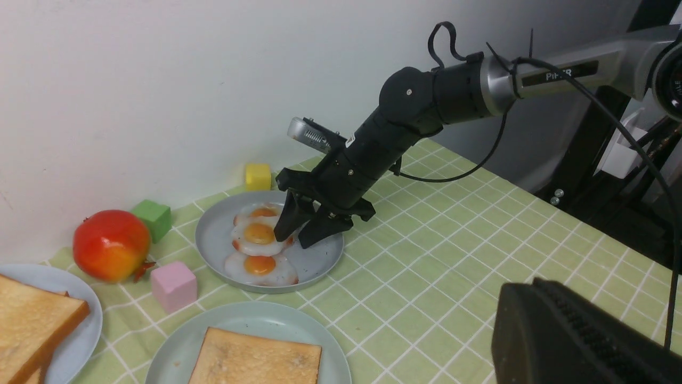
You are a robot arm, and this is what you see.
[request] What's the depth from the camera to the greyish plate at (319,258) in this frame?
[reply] 61 cm
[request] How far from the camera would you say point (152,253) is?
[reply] 58 cm
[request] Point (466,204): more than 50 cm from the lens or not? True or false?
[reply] True
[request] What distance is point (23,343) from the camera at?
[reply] 42 cm
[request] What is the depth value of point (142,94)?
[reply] 53 cm
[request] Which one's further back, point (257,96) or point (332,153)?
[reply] Point (257,96)
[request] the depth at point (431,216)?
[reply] 74 cm
